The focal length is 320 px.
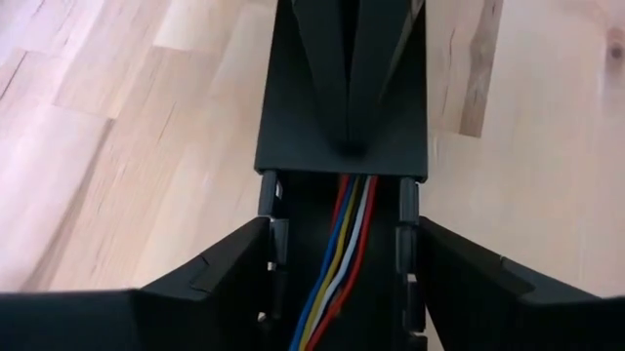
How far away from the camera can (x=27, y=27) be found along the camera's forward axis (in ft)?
0.597

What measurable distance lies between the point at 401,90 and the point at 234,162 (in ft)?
0.267

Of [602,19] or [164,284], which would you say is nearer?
[164,284]

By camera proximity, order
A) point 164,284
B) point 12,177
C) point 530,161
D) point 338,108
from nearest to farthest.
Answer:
point 164,284 → point 338,108 → point 530,161 → point 12,177

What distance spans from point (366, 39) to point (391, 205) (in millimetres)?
57

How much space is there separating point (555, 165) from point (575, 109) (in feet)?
0.089

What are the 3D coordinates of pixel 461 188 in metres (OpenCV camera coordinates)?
(0.060, 0.004, 0.130)

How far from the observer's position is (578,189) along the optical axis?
0.124 meters

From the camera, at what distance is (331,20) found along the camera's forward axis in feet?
0.259

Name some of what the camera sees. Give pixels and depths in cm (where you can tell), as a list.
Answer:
- cables (344, 248)
- duct (301, 141): 9.7 cm

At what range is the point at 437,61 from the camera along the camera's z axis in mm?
145

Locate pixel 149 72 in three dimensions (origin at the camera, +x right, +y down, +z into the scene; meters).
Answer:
(-0.086, -0.055, 0.164)

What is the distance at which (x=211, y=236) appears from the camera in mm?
138

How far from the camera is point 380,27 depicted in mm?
73

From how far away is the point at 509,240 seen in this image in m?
0.123

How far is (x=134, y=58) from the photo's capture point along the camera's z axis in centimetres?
16.7

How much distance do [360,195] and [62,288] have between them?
0.457ft

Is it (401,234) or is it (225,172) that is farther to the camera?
(225,172)
